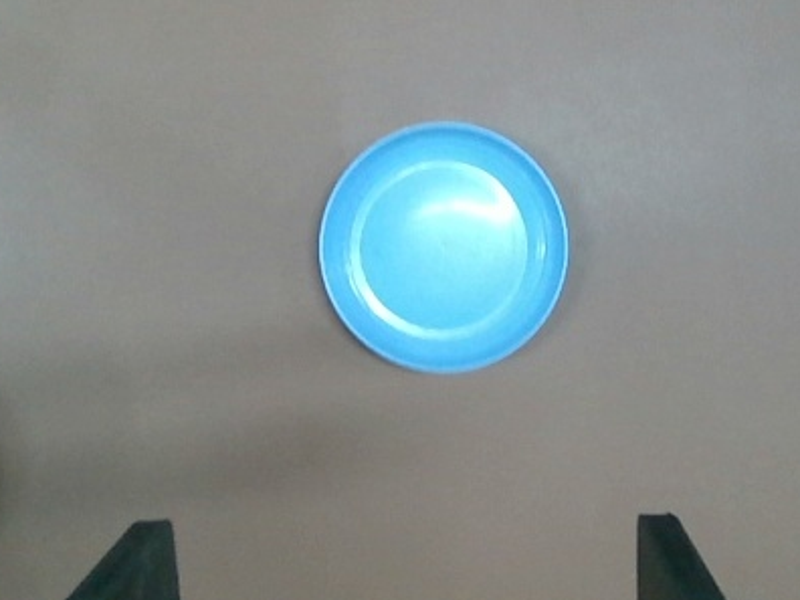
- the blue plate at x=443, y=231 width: 7.7 in
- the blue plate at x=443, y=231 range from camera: 25.0 in
